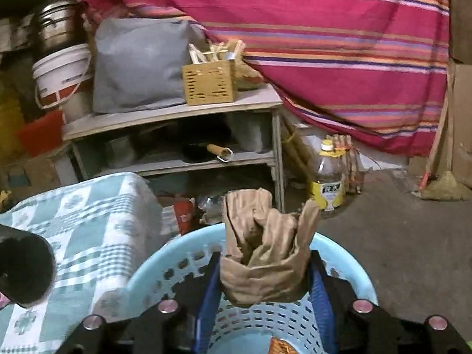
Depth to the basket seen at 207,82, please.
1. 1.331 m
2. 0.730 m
2
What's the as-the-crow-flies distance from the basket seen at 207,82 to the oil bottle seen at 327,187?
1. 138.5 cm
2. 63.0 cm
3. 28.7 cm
2
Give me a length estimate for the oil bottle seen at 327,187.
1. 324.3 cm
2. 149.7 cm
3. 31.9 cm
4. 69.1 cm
3
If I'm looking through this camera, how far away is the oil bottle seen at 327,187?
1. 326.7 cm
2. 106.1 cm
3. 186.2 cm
2
